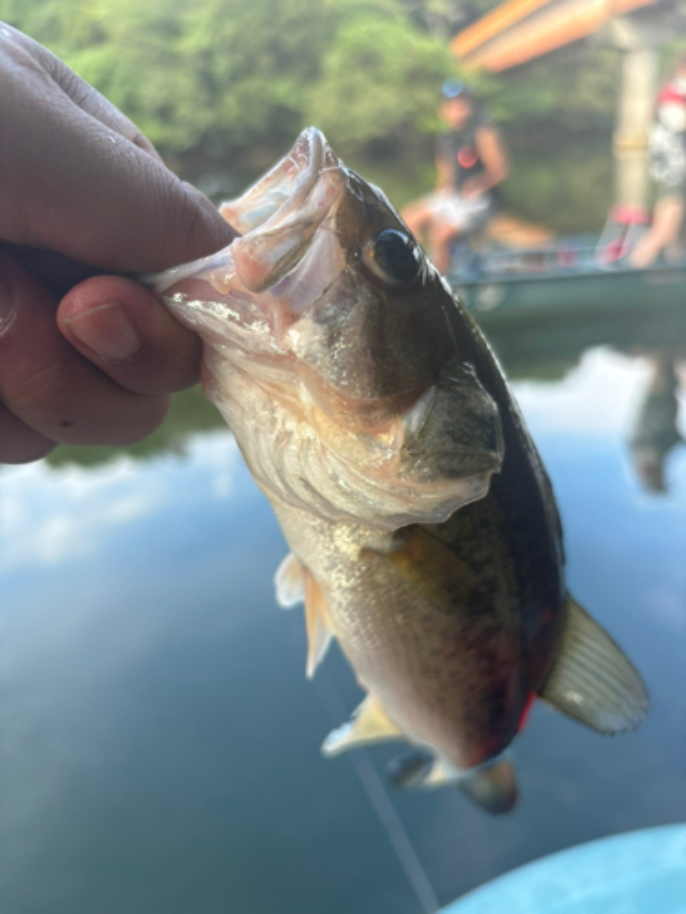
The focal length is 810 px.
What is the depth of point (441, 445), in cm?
62.7
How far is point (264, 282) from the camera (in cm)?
56.7
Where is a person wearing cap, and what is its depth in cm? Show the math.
Location: (460, 176)
Endpoints: (439, 269), (472, 95)
Size in the image = sqrt((472 - 439)**2 + (269 - 95)**2) = 177 px
Real size ~ 95.0 cm
Distance = focal length * real size / size in the image = 810 * 95.0 / 177 = 434.7 cm
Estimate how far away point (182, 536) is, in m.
2.022
